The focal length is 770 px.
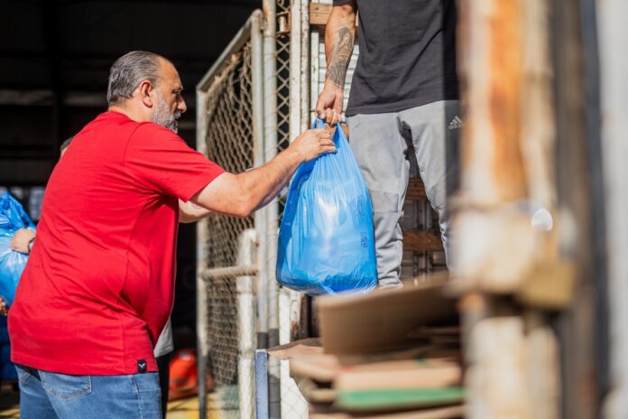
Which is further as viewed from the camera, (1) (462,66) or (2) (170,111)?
(2) (170,111)

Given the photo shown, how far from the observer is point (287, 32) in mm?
4168

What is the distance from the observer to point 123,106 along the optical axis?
3119 millimetres

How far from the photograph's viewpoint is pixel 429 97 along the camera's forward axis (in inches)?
113

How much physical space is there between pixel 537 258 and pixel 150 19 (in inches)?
598

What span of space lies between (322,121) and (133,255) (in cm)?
93

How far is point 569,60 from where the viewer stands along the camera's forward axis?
4.62 feet

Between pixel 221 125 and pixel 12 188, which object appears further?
pixel 12 188

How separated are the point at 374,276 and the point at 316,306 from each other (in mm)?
1135

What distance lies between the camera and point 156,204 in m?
2.88

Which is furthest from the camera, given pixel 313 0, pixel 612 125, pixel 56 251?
pixel 313 0

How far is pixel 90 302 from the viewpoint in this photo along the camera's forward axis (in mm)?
2709

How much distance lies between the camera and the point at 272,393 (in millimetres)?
4090

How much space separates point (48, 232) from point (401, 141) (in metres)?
1.38

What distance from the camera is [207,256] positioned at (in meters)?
6.04

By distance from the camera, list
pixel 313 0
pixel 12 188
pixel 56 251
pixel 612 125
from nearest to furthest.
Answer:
1. pixel 612 125
2. pixel 56 251
3. pixel 313 0
4. pixel 12 188

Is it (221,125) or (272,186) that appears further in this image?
(221,125)

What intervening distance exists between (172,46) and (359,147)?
13437 millimetres

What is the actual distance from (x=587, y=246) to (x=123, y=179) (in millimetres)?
1873

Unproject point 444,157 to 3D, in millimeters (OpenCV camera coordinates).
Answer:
(488, -194, 2867)

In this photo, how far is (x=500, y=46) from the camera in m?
1.40

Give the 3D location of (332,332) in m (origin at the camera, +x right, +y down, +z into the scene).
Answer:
(0.04, 0.28, 1.75)

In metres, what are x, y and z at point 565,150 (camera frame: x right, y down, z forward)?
(0.46, -0.11, 1.39)
